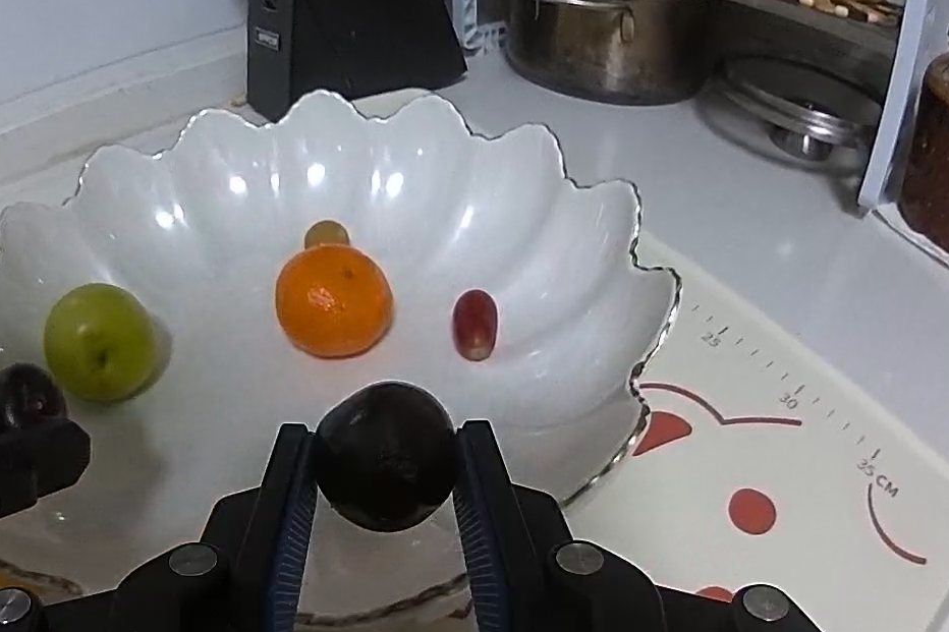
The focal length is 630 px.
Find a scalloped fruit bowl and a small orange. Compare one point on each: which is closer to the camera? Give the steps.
Scalloped fruit bowl: at (196, 225), depth: about 32.3 cm
Small orange: at (331, 298), depth: about 24.5 cm
Depths: 24.5 < 32.3
Closer to the camera: small orange
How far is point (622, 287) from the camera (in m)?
0.22
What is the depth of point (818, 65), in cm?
44.9
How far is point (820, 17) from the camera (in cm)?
29.8
